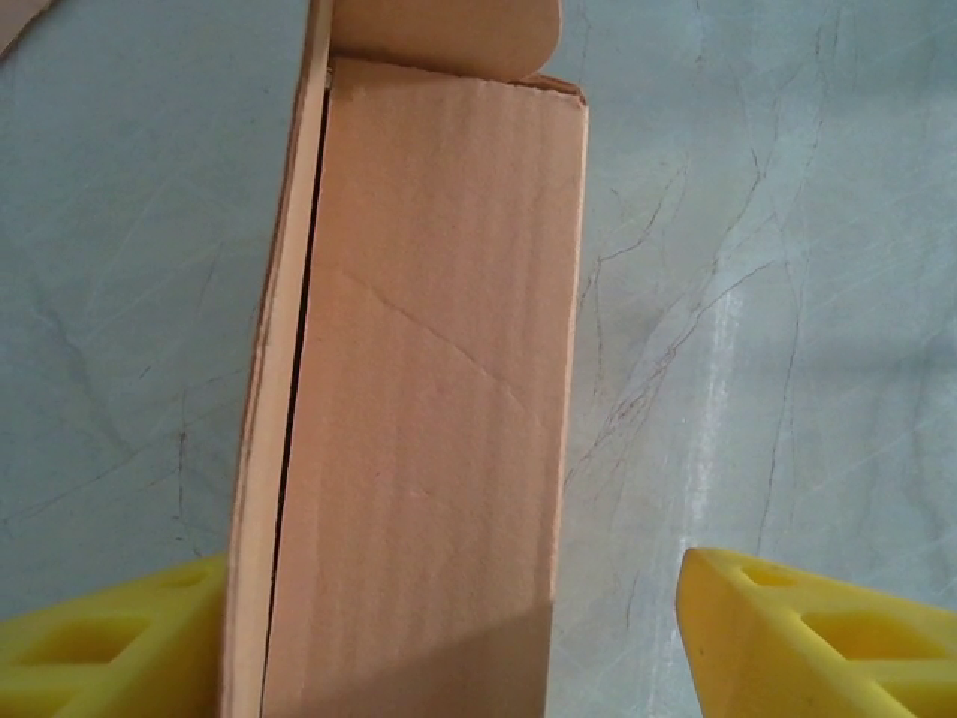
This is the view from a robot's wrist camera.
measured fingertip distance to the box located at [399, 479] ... 26 millimeters
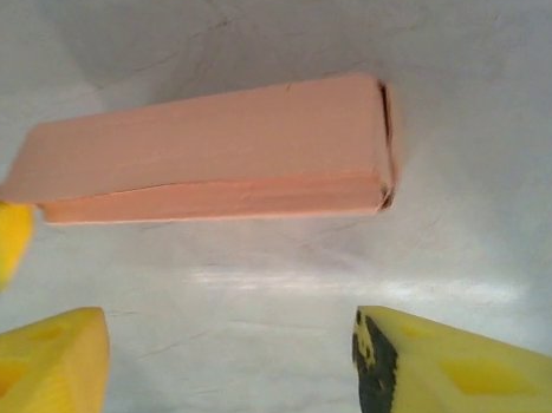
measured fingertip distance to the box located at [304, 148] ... 71 millimeters
